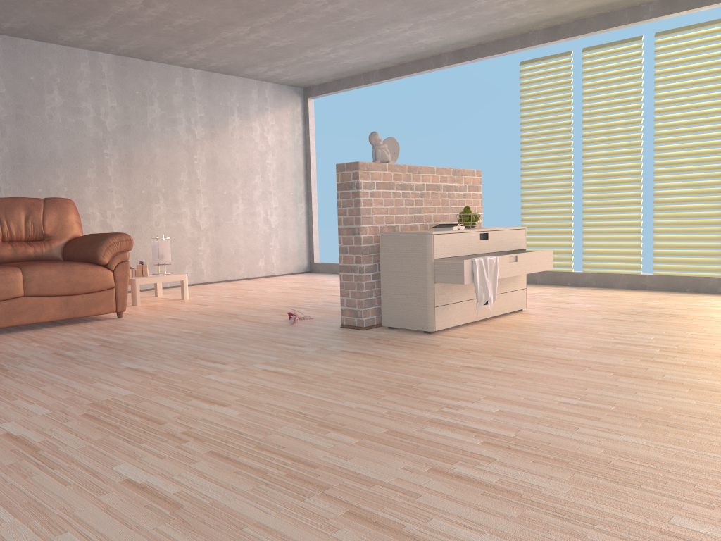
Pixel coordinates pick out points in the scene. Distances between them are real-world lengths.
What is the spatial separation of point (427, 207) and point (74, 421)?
9.17ft

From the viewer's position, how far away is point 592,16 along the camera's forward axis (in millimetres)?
5659

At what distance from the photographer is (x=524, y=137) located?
6.24 metres

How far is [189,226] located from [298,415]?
17.4ft

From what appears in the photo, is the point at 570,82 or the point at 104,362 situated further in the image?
the point at 570,82

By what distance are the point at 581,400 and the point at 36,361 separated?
2.72 m

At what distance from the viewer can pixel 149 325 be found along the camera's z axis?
4385 mm

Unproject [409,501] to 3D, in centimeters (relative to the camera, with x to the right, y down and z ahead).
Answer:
(12, 57, 154)

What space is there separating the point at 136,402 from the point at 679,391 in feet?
6.94

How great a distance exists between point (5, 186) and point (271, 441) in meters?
4.96

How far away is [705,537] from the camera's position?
1.33 meters

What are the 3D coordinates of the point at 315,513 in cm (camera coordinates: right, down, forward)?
(-11, 58, 149)

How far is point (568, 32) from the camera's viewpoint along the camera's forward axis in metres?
5.83

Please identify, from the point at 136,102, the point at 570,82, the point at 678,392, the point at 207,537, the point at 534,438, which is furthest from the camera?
the point at 136,102

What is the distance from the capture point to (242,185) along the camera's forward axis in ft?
25.2

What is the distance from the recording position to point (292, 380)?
2.76 meters

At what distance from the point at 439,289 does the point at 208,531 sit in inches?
99.1

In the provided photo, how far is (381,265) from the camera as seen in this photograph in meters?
3.94

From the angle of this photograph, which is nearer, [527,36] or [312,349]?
[312,349]

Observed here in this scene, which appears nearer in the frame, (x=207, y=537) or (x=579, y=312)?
(x=207, y=537)

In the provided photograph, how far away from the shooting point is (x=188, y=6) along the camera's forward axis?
16.7 ft

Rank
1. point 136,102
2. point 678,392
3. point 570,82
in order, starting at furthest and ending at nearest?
point 136,102 → point 570,82 → point 678,392

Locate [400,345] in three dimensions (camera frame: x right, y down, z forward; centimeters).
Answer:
(22, 41, 344)
